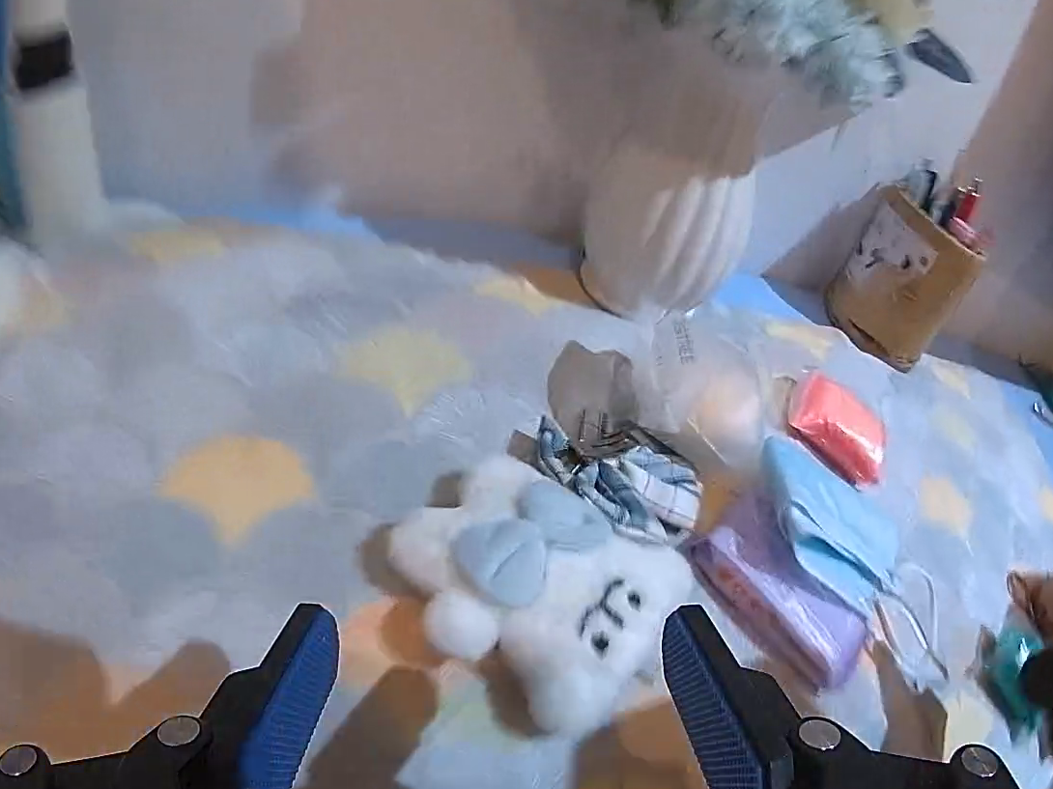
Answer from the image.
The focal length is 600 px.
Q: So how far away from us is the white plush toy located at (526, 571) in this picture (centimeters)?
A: ~17.0 centimeters
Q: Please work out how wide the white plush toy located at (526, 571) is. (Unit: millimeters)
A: ~82 millimeters
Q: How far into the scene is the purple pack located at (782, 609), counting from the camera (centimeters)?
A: ~19.8 centimeters
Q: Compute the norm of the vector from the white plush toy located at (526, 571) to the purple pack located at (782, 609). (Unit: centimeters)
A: ~10.5 centimeters
